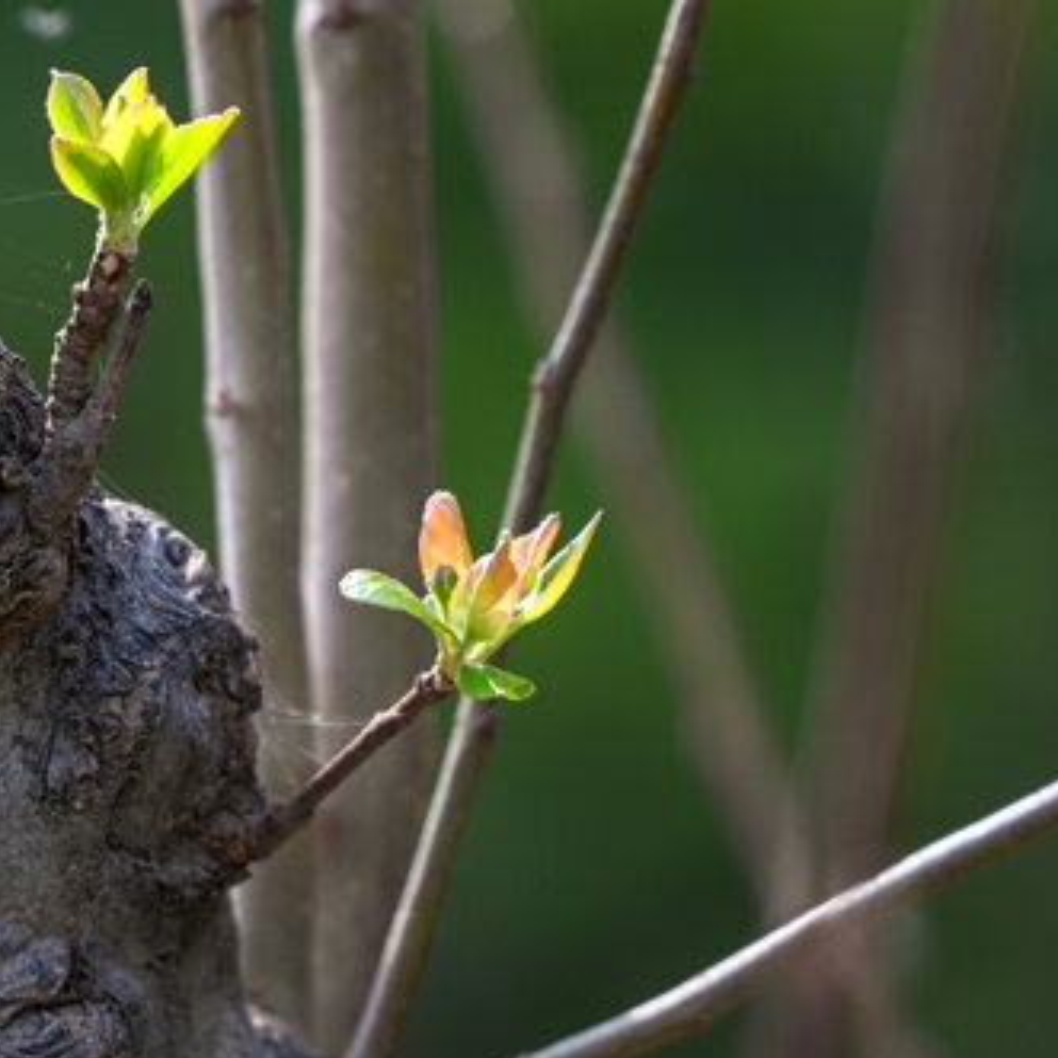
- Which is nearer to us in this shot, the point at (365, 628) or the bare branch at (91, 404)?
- The bare branch at (91, 404) is closest.
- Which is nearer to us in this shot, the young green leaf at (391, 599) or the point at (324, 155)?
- The young green leaf at (391, 599) is closest.
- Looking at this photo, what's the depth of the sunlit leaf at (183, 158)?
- The depth is 47.6 centimetres.
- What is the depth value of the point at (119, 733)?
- 51.0 centimetres, roughly.
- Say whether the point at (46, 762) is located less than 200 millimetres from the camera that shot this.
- no
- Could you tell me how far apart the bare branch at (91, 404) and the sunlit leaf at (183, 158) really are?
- Roughly 3.7 centimetres.
